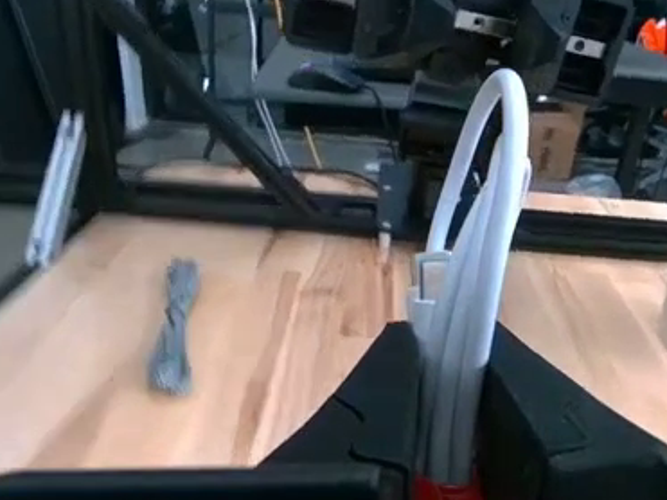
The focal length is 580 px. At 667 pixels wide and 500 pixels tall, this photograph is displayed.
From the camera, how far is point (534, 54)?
243 millimetres

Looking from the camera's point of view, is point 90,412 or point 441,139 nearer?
point 90,412

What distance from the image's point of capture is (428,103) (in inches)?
21.72

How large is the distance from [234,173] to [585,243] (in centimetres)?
41.8

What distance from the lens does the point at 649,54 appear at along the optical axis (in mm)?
1064

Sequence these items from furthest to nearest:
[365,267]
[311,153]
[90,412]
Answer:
1. [311,153]
2. [365,267]
3. [90,412]

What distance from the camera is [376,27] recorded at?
26.9cm

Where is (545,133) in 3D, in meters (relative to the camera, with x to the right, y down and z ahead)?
(1.164, -0.636, 3.103)

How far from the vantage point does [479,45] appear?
27.2 cm

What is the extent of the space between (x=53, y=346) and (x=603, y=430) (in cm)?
44.2

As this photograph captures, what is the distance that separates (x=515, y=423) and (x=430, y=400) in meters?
0.021

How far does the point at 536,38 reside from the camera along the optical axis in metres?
0.239

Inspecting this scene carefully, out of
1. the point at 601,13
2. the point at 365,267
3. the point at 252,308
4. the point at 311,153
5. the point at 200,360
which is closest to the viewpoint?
the point at 601,13

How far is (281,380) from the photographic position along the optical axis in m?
0.413

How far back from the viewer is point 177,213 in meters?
0.631

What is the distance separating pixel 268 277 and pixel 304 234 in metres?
0.095

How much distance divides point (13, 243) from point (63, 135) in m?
0.112

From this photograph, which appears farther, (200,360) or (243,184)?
(243,184)

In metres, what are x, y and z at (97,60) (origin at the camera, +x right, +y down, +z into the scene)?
(-0.220, -0.178, 0.565)

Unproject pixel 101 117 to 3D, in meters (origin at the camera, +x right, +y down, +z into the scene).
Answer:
(-0.225, -0.129, 0.589)

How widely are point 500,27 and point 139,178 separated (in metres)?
0.515

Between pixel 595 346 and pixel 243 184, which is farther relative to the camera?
pixel 243 184

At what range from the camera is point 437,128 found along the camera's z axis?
1.823 ft
